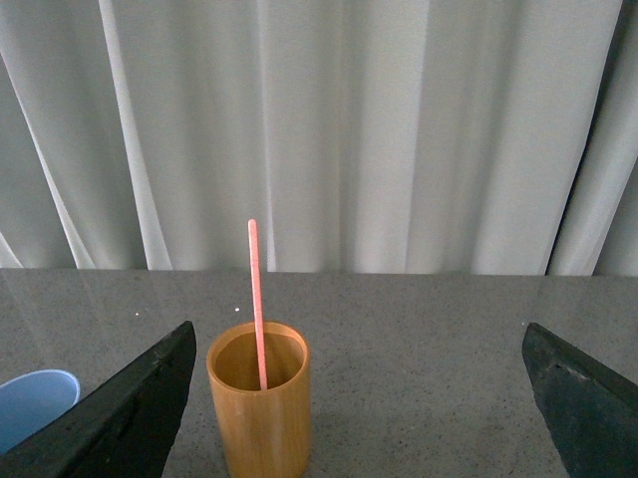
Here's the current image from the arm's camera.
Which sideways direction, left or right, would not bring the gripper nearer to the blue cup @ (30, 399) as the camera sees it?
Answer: Right.
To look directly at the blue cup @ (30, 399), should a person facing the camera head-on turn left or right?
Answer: Right.
